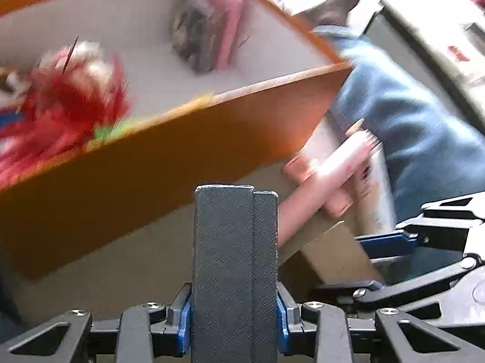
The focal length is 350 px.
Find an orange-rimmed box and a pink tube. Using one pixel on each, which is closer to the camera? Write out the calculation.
Orange-rimmed box: pixel (81, 202), depth ≈ 19.7 cm
Pink tube: pixel (337, 169), depth ≈ 31.9 cm
Compare the depths: 19.7 < 31.9
Answer: orange-rimmed box
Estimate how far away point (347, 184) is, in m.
0.36
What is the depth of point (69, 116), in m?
0.21
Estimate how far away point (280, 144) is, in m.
0.31
